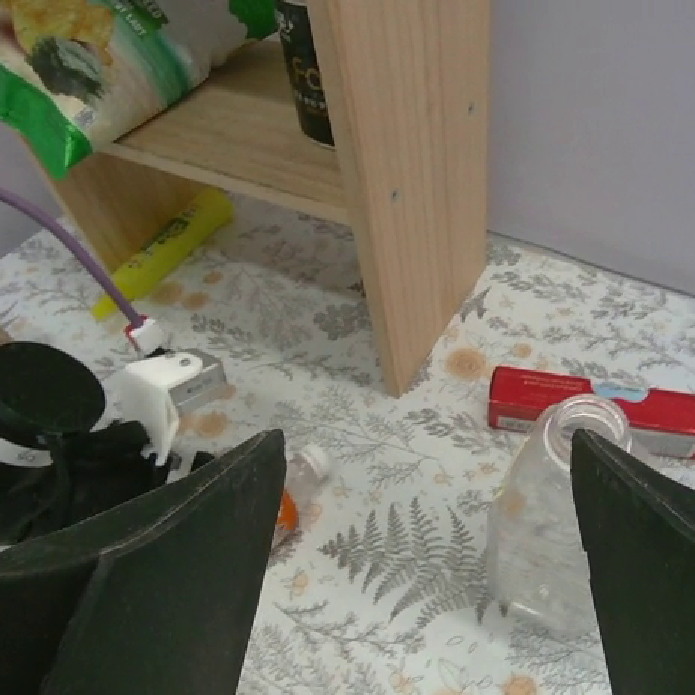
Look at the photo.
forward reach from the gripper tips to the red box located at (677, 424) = 18.9 cm
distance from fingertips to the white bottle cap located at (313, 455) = 38.9 cm
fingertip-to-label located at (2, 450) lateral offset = left 21.6 cm
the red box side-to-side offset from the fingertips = right 19.8 cm
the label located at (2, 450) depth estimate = 29.5 cm
